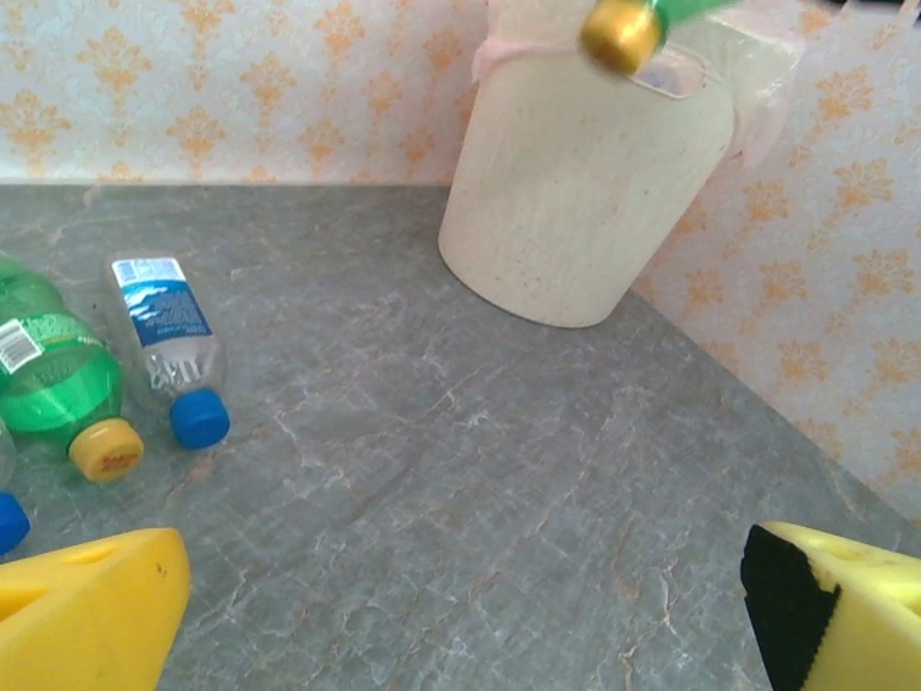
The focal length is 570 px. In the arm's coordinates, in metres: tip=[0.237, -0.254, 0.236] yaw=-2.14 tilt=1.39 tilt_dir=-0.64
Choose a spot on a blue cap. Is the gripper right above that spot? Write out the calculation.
Blue cap: pixel (199, 418)
Going straight down, the gripper lands: below the picture
Error right in the picture ≈ -0.091 m
Error up in the picture ≈ 0.174 m
Picture right, in the arm's axes = (cos(yaw), sin(yaw)) = (cos(-2.14), sin(-2.14)) = (-0.539, -0.842)
Picture up, in the arm's axes = (-sin(yaw), cos(yaw)) = (0.842, -0.539)
Move = error right × picture right + error up × picture up = -0.091 × (-0.539, -0.842) + 0.174 × (0.842, -0.539) = (0.196, -0.017) m
New position = tip + move = (0.237, -0.254) + (0.196, -0.017) = (0.433, -0.271) m
Length of the move = √(0.196² + (-0.017)²) = 0.197 m
Lined up (within 0.02 m)? 0.197 ≥ 0.02, so no
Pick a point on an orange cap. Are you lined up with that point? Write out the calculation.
Orange cap: pixel (107, 449)
Going straight down, the gripper lands: below the picture
Error right in the picture ≈ -0.124 m
Error up in the picture ≈ 0.139 m
Picture right, in the arm's axes = (cos(yaw), sin(yaw)) = (cos(-2.14), sin(-2.14)) = (-0.539, -0.842)
Picture up, in the arm's axes = (-sin(yaw), cos(yaw)) = (0.842, -0.539)
Move = error right × picture right + error up × picture up = -0.124 × (-0.539, -0.842) + 0.139 × (0.842, -0.539) = (0.184, 0.029) m
New position = tip + move = (0.237, -0.254) + (0.184, 0.029) = (0.421, -0.225) m
Length of the move = √(0.184² + 0.029²) = 0.186 m
Lined up (within 0.02 m)? 0.186 ≥ 0.02, so no
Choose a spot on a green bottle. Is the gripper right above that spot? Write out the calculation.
Green bottle: pixel (59, 373)
Going straight down, the gripper lands: below the picture
Error right in the picture ≈ -0.162 m
Error up in the picture ≈ 0.170 m
Picture right, in the arm's axes = (cos(yaw), sin(yaw)) = (cos(-2.14), sin(-2.14)) = (-0.539, -0.842)
Picture up, in the arm's axes = (-sin(yaw), cos(yaw)) = (0.842, -0.539)
Move = error right × picture right + error up × picture up = -0.162 × (-0.539, -0.842) + 0.170 × (0.842, -0.539) = (0.230, 0.045) m
New position = tip + move = (0.237, -0.254) + (0.230, 0.045) = (0.467, -0.209) m
Length of the move = √(0.230² + 0.045²) = 0.234 m
Lined up (within 0.02 m)? 0.234 ≥ 0.02, so no
